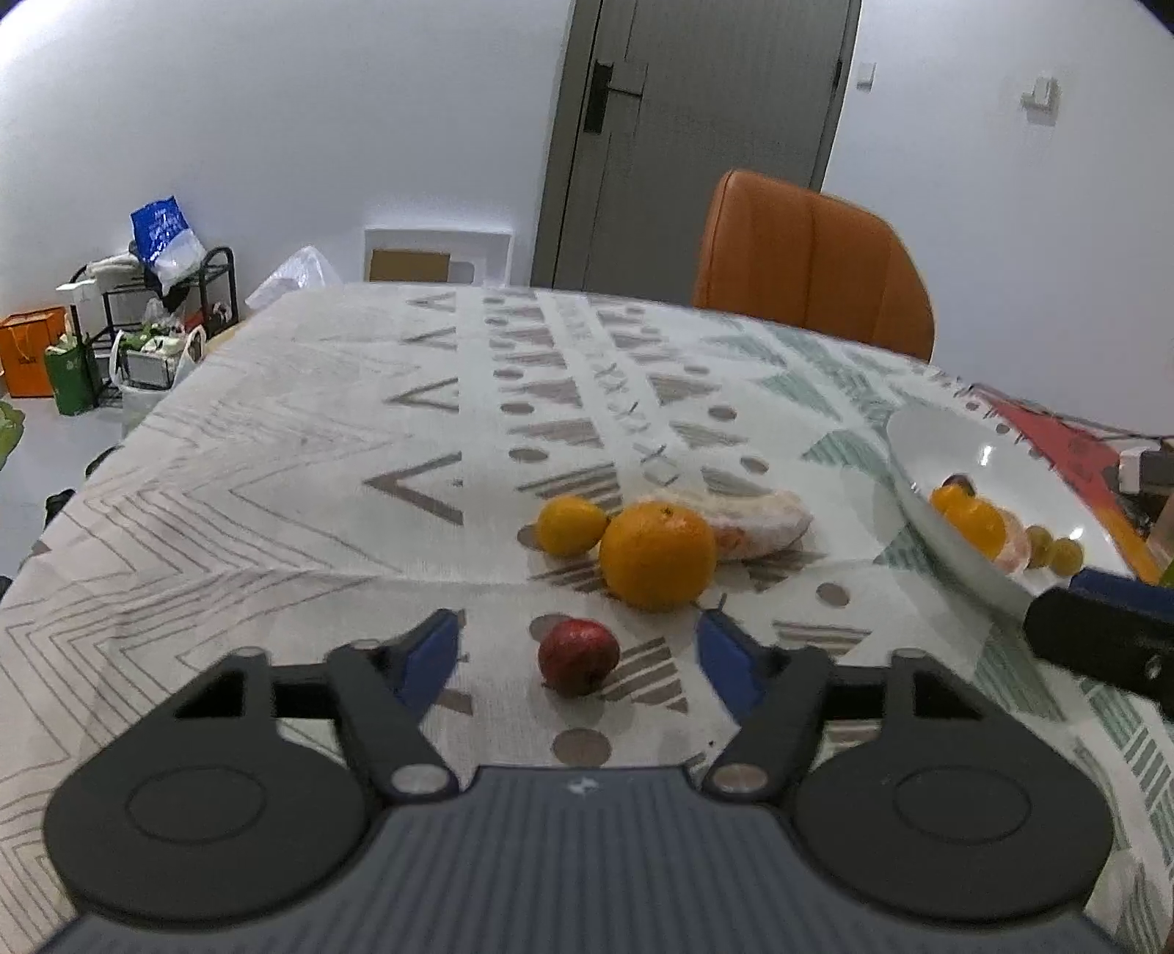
From the camera's view, can you rule out the peeled citrus segment being to the right of the small dark red fruit @ 578,655?
No.
If this photo were rotated 90 degrees counterclockwise, would the small dark red fruit @ 578,655 end up above or below the peeled citrus segment?
Below.
